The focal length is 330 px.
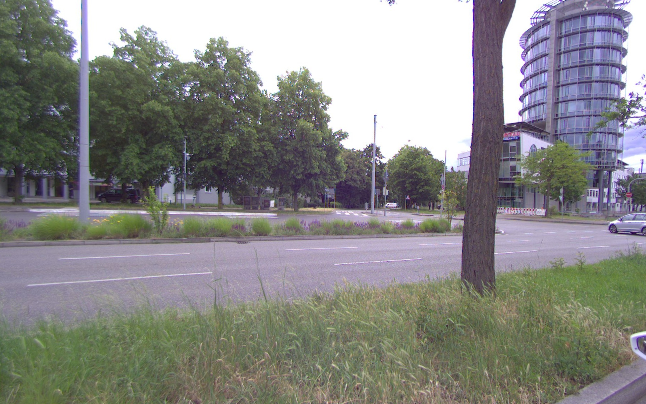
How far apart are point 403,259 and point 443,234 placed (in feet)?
32.6

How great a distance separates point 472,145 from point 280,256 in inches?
238

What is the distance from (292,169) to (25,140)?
774 inches

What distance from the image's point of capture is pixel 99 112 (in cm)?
2623

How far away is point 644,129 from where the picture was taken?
10747 millimetres

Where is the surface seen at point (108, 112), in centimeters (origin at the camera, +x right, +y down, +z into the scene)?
(-1724, -697, 2630)

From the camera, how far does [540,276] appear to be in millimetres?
6177

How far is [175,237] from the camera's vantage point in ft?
40.5

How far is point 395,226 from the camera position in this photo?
58.7 ft

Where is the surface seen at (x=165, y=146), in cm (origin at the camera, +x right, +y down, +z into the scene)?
(-1306, -451, 2699)

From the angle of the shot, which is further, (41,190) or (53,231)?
(41,190)

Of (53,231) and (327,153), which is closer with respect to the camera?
(53,231)

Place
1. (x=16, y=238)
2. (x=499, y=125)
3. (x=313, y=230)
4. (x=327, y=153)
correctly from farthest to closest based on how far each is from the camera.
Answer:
(x=327, y=153) → (x=313, y=230) → (x=16, y=238) → (x=499, y=125)

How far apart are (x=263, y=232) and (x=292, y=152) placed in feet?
59.7

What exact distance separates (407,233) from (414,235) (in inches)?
36.6

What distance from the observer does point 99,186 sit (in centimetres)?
4821

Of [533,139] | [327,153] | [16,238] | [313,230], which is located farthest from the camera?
[533,139]

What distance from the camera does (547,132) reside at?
247 ft

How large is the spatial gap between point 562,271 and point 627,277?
127cm

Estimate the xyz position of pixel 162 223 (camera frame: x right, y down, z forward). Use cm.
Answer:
(-660, 75, 1342)

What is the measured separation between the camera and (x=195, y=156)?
31.2 metres

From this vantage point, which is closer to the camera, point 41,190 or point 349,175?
point 41,190

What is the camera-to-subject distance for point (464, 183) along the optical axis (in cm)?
448
